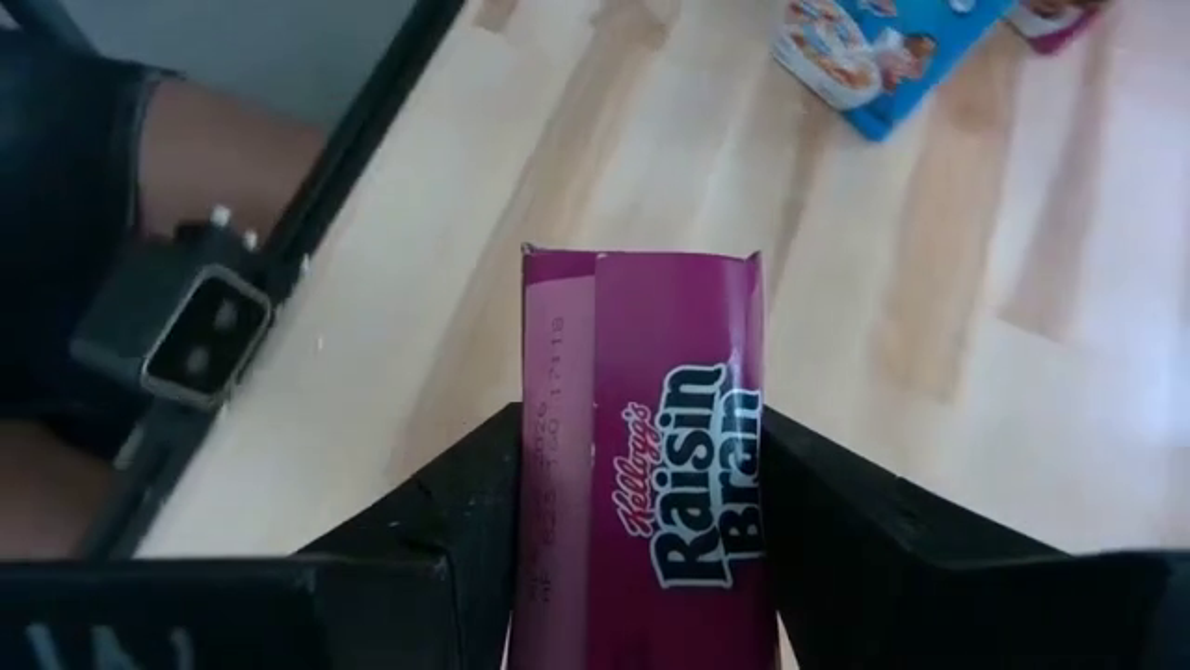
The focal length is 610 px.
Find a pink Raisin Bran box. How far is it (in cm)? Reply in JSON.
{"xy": [642, 596], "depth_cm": 8.1}
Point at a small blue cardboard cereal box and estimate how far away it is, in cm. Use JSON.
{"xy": [869, 49], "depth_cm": 25.4}
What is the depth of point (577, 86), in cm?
28.3
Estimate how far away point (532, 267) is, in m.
0.094
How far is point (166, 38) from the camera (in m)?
1.147
